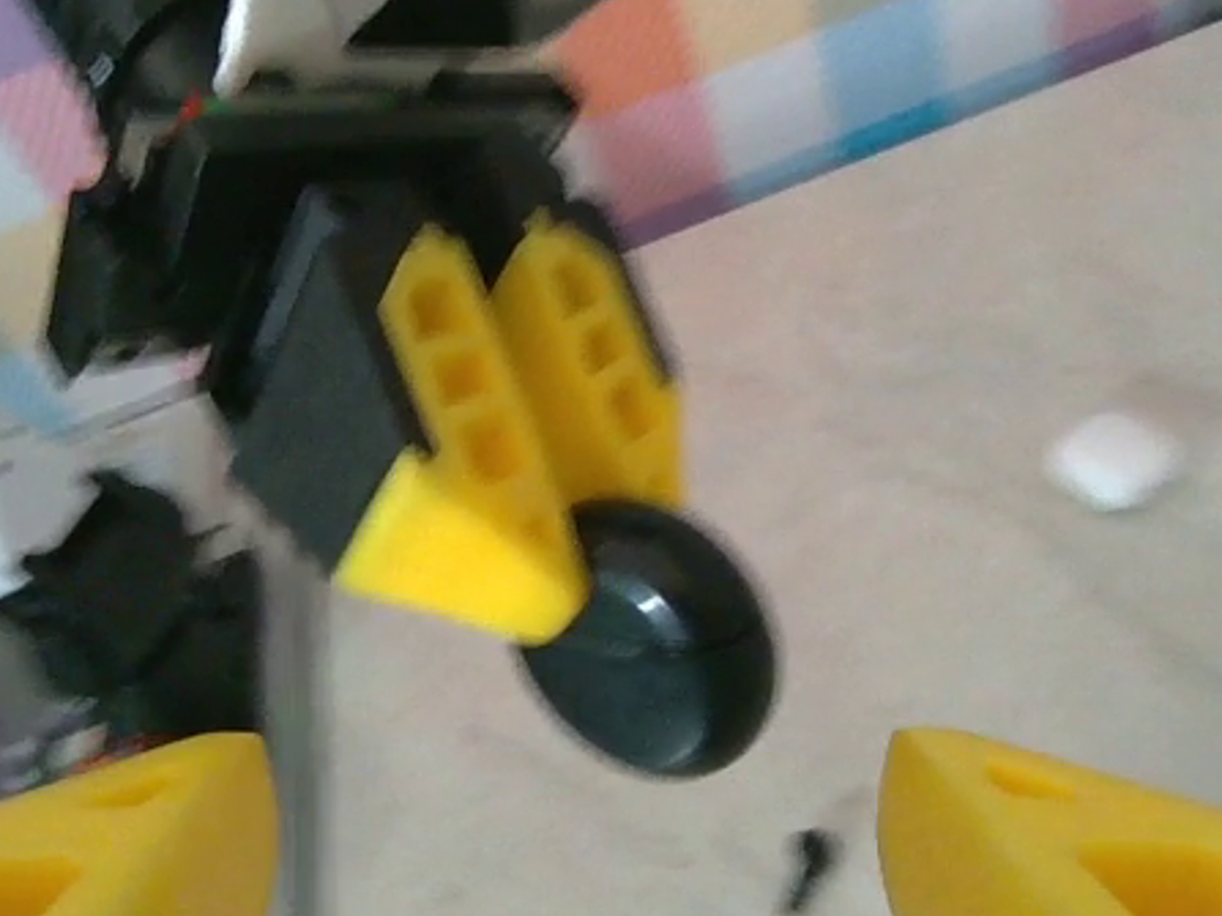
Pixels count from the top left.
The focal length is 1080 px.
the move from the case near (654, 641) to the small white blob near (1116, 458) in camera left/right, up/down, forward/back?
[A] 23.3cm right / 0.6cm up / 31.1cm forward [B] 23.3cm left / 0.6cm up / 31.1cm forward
A
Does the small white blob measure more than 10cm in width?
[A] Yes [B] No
B
